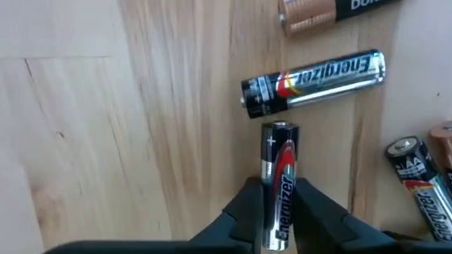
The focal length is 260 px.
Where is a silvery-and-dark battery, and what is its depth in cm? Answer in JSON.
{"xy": [408, 156], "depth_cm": 8.4}
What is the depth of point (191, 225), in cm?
9.8
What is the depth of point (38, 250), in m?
0.102
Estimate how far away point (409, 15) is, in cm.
7.5
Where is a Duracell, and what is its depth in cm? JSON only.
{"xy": [305, 14], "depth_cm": 7.5}
